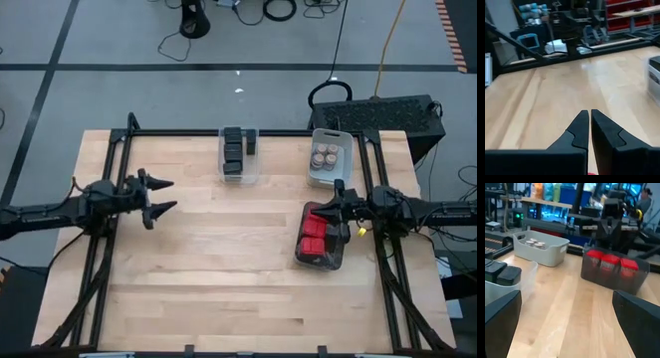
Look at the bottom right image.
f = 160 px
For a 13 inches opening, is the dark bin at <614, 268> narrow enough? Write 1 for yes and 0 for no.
1
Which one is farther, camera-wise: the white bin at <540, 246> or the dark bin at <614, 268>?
The white bin.
